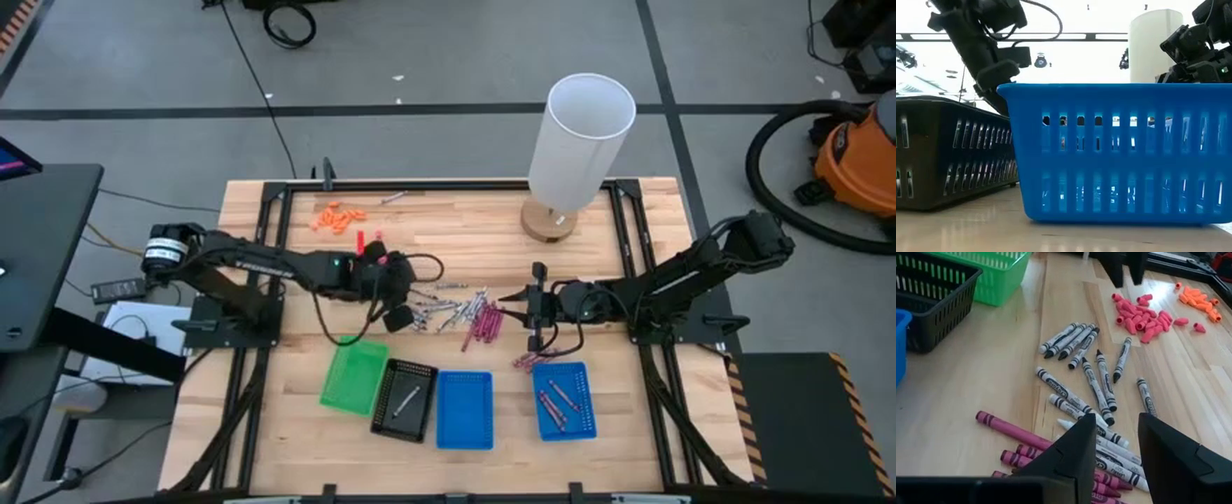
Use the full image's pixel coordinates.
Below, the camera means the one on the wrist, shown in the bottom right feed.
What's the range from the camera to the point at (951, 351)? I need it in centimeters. approximately 27.2 cm
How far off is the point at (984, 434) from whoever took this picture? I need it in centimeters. approximately 21.1 cm
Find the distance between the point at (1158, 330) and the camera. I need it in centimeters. approximately 36.3 cm
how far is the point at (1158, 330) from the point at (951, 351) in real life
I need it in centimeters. approximately 26.7 cm
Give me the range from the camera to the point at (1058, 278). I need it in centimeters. approximately 44.3 cm
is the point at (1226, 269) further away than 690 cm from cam no
